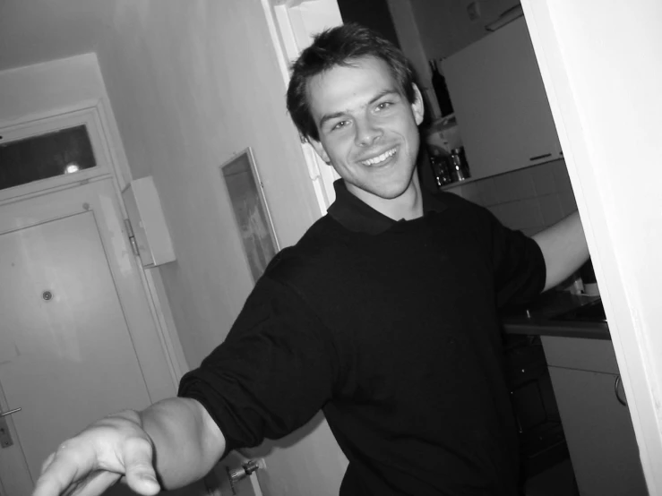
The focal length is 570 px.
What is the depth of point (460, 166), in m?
3.262
